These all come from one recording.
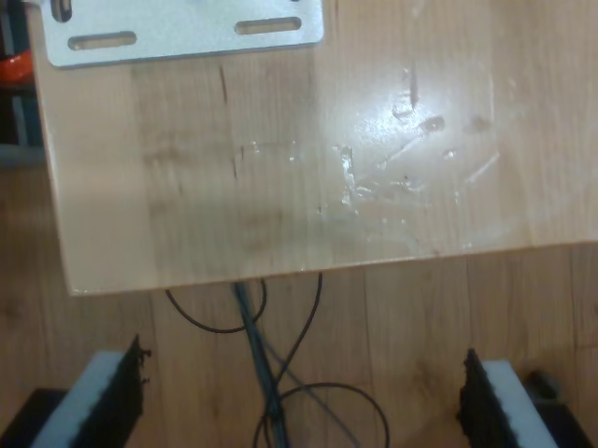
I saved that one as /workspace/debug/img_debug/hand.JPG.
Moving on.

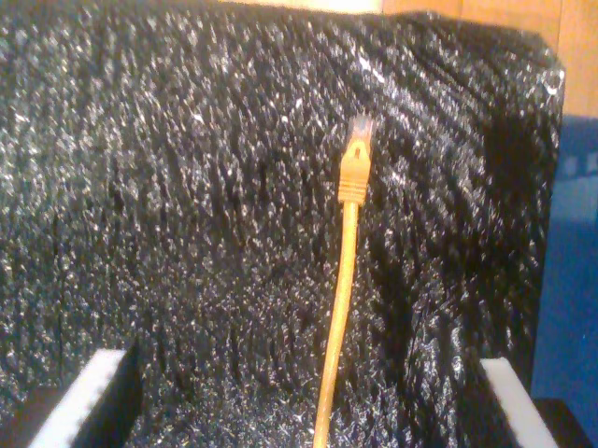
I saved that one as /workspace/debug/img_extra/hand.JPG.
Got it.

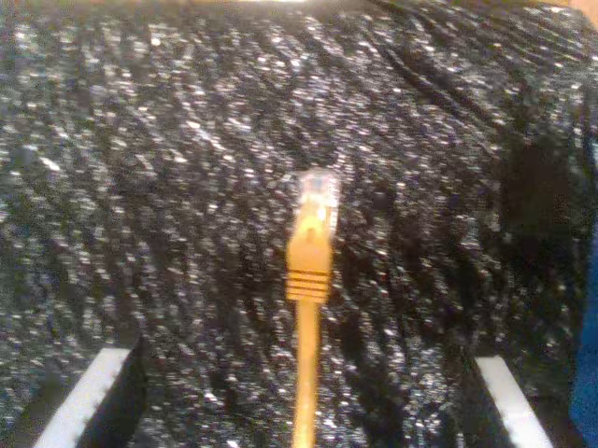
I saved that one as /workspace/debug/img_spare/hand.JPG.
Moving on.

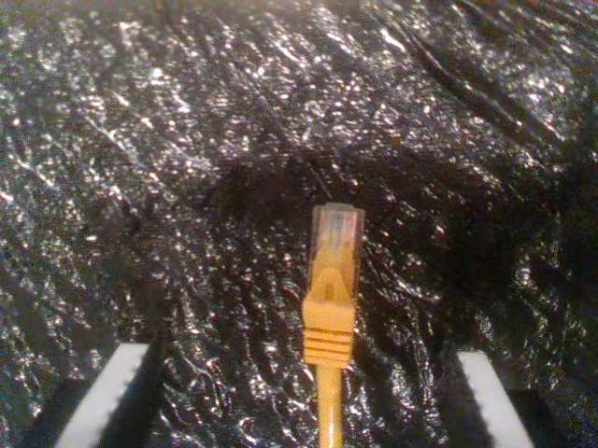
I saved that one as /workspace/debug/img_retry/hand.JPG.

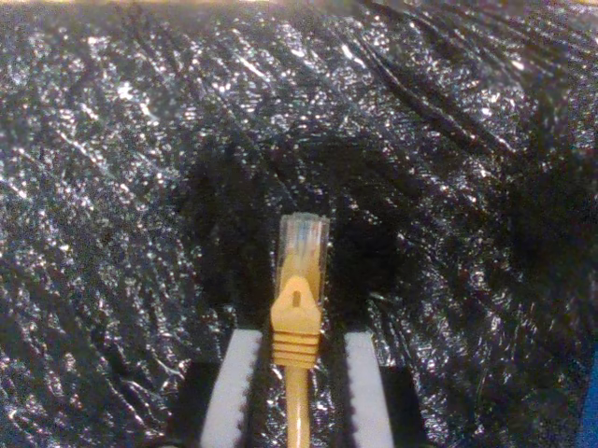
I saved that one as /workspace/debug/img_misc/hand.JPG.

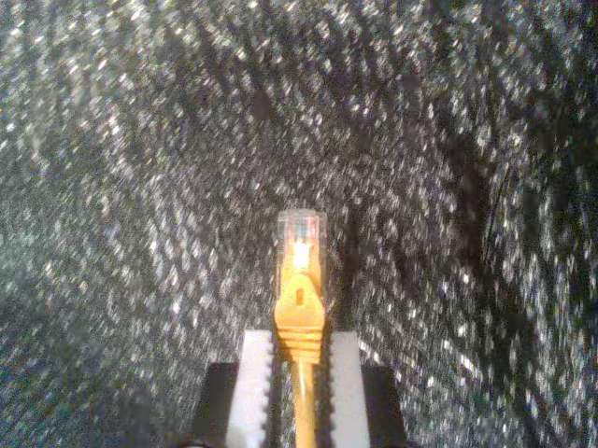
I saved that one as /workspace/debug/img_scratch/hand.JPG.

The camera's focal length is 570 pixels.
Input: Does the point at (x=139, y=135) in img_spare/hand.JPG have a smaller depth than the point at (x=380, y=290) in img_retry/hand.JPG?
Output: no
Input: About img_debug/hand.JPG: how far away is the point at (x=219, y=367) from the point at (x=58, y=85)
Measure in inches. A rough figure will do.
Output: 31
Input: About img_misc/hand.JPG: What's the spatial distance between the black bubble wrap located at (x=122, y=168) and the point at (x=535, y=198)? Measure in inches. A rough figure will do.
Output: 4
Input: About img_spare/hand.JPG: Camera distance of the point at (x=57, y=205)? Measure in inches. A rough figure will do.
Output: 7
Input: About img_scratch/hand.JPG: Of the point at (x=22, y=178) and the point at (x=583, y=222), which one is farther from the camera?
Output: point at (x=22, y=178)
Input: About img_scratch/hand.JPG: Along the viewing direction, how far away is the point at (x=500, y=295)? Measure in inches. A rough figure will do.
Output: 9
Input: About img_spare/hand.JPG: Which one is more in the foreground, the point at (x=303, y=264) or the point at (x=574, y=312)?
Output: point at (x=303, y=264)
